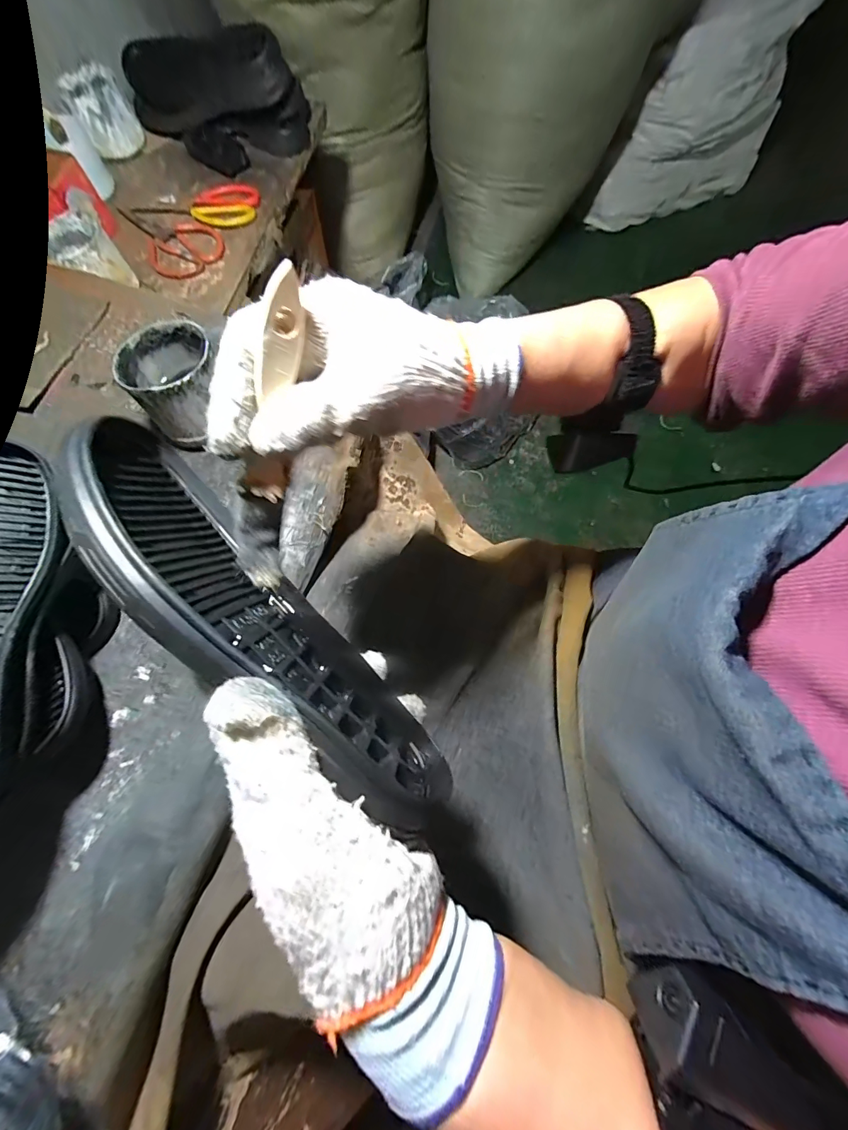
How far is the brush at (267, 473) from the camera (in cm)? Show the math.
Edge pixels: (288, 261), (255, 585)
True span parallel to the image plane ~ 17.2 cm
Span in pixels = sqrt((288 - 255)**2 + (585 - 261)**2) = 326 px
Focal length ~ 420 px
Distance = focal length * true span / span in pixels = 420 * 17.2 / 326 = 22.2 cm
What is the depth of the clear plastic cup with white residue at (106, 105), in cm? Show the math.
Edge pixels: (76, 68), (128, 159)
True span parallel to the image plane ~ 17.8 cm
Span in pixels = sqrt((128 - 76)**2 + (159 - 68)**2) = 105 px
Distance = focal length * true span / span in pixels = 420 * 17.8 / 105 = 71.2 cm
